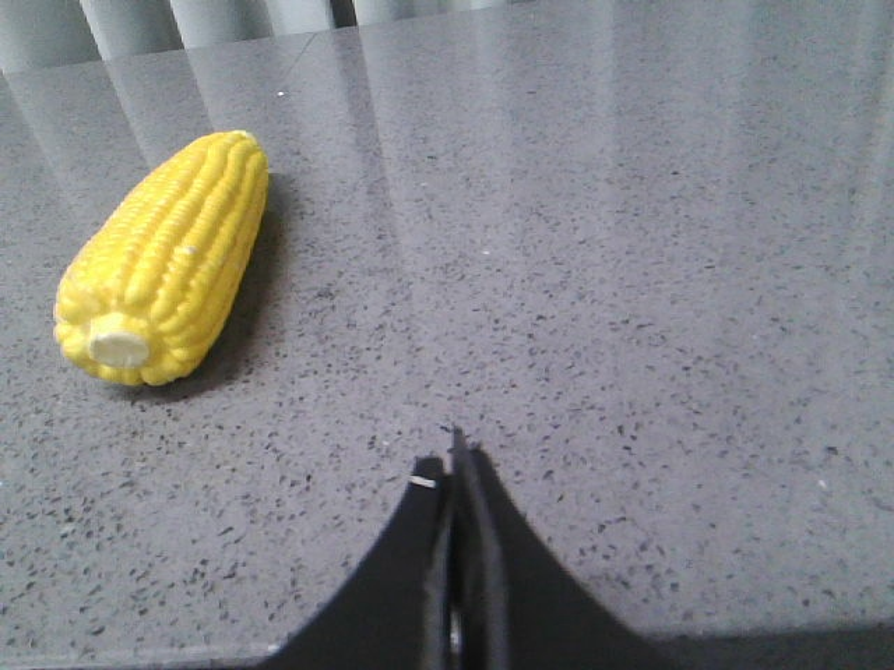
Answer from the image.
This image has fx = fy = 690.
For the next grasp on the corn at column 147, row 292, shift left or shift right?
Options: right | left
left
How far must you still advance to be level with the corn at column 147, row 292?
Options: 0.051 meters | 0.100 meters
0.100 meters
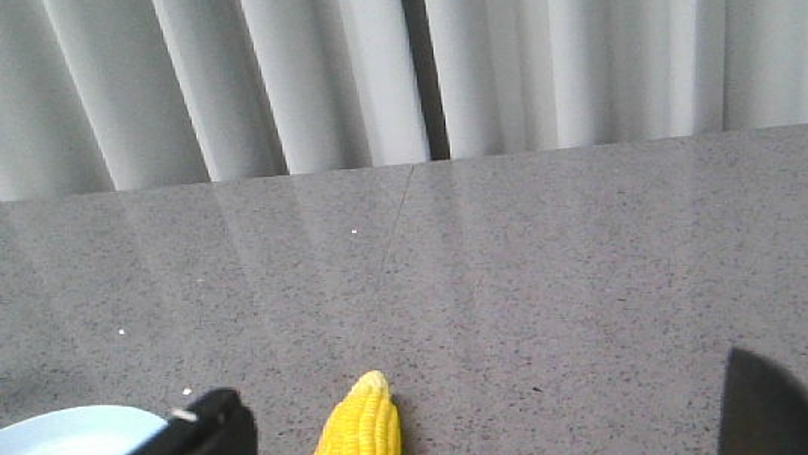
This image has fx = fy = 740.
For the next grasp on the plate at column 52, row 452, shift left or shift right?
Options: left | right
left
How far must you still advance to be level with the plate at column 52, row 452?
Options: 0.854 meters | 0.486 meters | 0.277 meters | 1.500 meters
0.277 meters
